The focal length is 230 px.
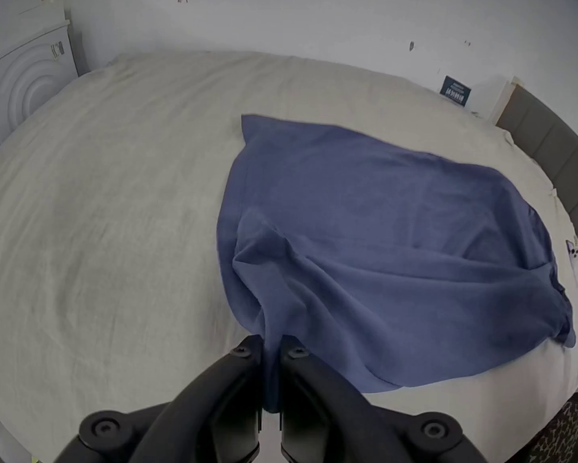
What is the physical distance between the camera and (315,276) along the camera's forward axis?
0.555ft

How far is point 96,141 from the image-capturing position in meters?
0.260

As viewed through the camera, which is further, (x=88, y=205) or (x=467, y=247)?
(x=467, y=247)

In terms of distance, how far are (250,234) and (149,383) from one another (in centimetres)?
14.3

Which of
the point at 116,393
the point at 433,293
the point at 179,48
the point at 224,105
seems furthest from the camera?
the point at 179,48

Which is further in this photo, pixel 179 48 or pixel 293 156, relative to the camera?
pixel 179 48

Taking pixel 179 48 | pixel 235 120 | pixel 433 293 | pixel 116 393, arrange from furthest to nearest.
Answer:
pixel 179 48 → pixel 235 120 → pixel 433 293 → pixel 116 393

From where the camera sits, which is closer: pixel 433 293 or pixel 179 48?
pixel 433 293

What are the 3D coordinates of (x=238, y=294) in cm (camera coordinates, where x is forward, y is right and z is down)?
(16.0, -3.7, 4.6)

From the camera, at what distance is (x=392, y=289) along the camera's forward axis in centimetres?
18.2

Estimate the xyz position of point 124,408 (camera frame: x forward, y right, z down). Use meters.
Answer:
(0.100, -0.118, 0.130)

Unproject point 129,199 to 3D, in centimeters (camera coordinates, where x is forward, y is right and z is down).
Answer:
(20.5, -17.3, -3.7)

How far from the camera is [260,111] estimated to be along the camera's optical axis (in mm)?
335

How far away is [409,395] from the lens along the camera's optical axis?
141 mm

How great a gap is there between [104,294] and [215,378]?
0.505 ft

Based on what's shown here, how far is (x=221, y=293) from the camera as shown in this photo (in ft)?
0.549

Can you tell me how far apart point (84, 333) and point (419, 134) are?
595 millimetres

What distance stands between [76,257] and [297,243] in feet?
0.724

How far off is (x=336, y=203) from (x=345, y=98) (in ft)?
1.124

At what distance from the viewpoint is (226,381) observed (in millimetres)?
66

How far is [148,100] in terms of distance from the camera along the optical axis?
0.347 metres

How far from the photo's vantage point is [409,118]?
449 mm

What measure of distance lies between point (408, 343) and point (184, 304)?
18.6cm
